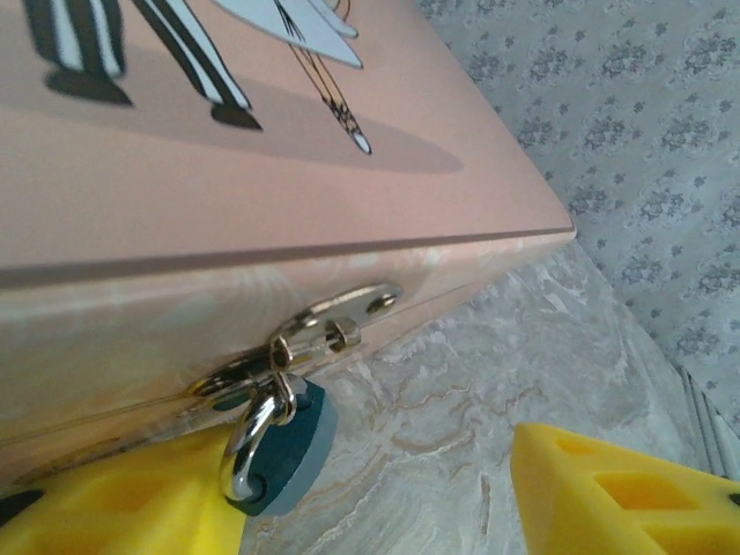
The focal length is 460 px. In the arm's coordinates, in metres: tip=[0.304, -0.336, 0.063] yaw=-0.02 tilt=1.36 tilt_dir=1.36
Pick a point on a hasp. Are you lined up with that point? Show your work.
Hasp: pixel (313, 342)
Where the gripper would land if lowered straight down: (266, 514)
Error right in the picture ≈ -0.033 m (measured parallel to the ground, though from here the point appears right of the landing spot)
Error up in the picture ≈ -0.005 m (measured parallel to the ground, though from here the point appears above the landing spot)
Picture right, in the arm's axes = (cos(yaw), sin(yaw)) = (cos(-0.02), sin(-0.02)) = (1.000, -0.020)
Picture up, in the arm's axes = (-sin(yaw), cos(yaw)) = (0.020, 1.000)
Move = error right × picture right + error up × picture up = -0.033 × (1.000, -0.020) + (-0.005) × (0.020, 1.000) = (-0.033, -0.004) m
Goal = tip + move = (0.304, -0.336) + (-0.033, -0.004) = (0.271, -0.340) m
Length of the move = √((-0.033)² + (-0.004)²) = 0.033 m
Lined up (within 0.02 m)? 0.033 ≥ 0.02, so no
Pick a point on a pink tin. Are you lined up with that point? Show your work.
Pink tin: pixel (231, 231)
Where the gripper would land if lowered straight down: (266, 514)
Error right in the picture ≈ -0.053 m
Error up in the picture ≈ -0.013 m (measured parallel to the ground, though from here the point appears above the landing spot)
Picture right, in the arm's axes = (cos(yaw), sin(yaw)) = (cos(-0.02), sin(-0.02)) = (1.000, -0.020)
Picture up, in the arm's axes = (-sin(yaw), cos(yaw)) = (0.020, 1.000)
Move = error right × picture right + error up × picture up = -0.053 × (1.000, -0.020) + (-0.013) × (0.020, 1.000) = (-0.053, -0.012) m
Goal = tip + move = (0.304, -0.336) + (-0.053, -0.012) = (0.251, -0.348) m
Length of the move = √((-0.053)² + (-0.012)²) = 0.054 m
Lined up (within 0.02 m)? 0.054 ≥ 0.02, so no
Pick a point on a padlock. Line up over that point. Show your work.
Padlock: pixel (278, 444)
Where the gripper would land if lowered straight down: (266, 514)
Error right in the picture ≈ -0.025 m (measured parallel to the ground, though from here the point appears right of the landing spot)
Error up in the picture ≈ -0.009 m (measured parallel to the ground, though from here the point appears above the landing spot)
Picture right, in the arm's axes = (cos(yaw), sin(yaw)) = (cos(-0.02), sin(-0.02)) = (1.000, -0.020)
Picture up, in the arm's axes = (-sin(yaw), cos(yaw)) = (0.020, 1.000)
Move = error right × picture right + error up × picture up = -0.025 × (1.000, -0.020) + (-0.009) × (0.020, 1.000) = (-0.025, -0.008) m
Goal = tip + move = (0.304, -0.336) + (-0.025, -0.008) = (0.279, -0.344) m
Length of the move = √((-0.025)² + (-0.008)²) = 0.026 m
Lined up to begin with (within 0.02 m)? 0.026 ≥ 0.02, so no
